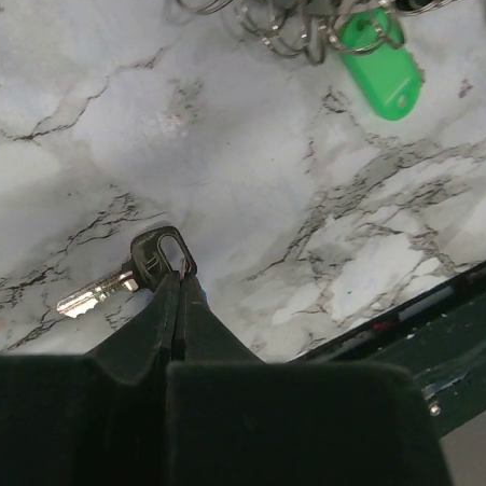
> To grasp the green-headed key at (379, 66), what opening width is needed?
23 millimeters
> Quick one: depth of the green-headed key at (379, 66)?
Options: 157 millimeters | 85 millimeters
157 millimeters
